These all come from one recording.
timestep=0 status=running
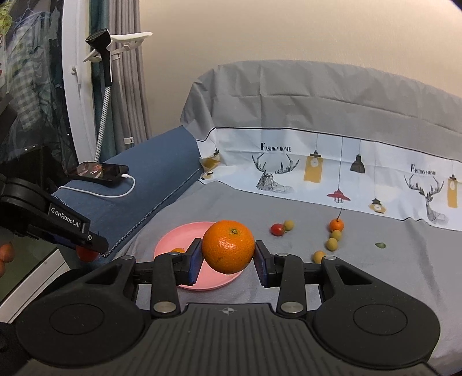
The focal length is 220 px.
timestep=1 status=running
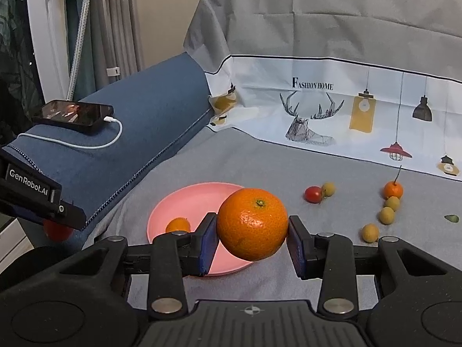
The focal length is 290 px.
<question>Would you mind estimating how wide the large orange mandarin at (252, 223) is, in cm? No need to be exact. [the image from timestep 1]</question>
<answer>3 cm</answer>
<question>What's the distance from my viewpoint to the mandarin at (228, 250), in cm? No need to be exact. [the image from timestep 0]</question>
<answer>12 cm</answer>
